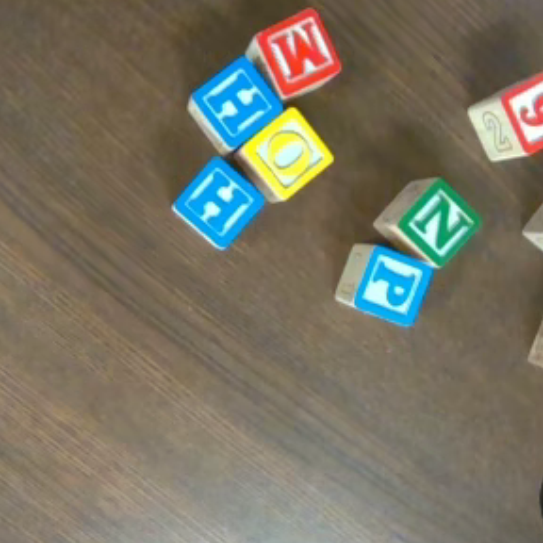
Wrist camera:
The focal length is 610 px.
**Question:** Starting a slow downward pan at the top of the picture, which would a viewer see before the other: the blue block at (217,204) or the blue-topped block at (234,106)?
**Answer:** the blue-topped block

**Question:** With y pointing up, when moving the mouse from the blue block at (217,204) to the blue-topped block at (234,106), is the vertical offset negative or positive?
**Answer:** positive

